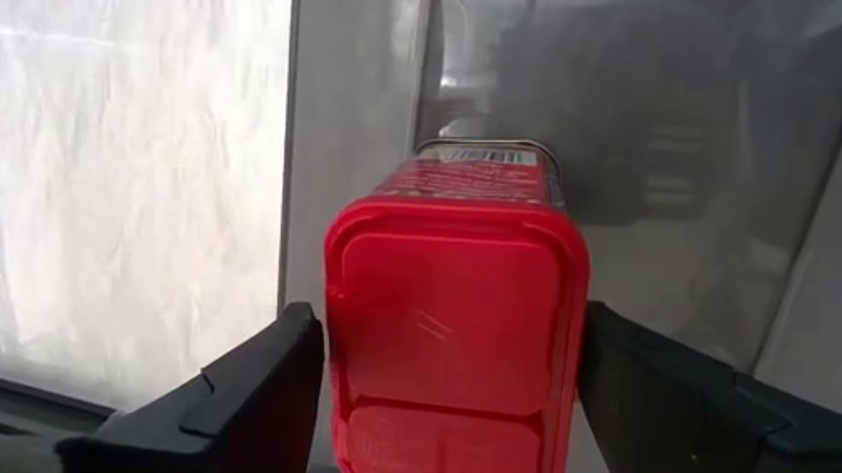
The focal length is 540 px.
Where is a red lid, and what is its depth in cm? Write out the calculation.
Pixel: (460, 273)
Edge pixels: (331, 349), (576, 361)
Span in the image = √((576 − 331)² + (361 − 349)²) = 245 px
Real span ≈ 4.4 cm
Distance = focal length × real span / span in the image = 540 × 4.4 / 245 = 9.7 cm
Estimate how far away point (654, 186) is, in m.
0.162
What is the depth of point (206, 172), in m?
0.193
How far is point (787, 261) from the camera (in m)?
0.161
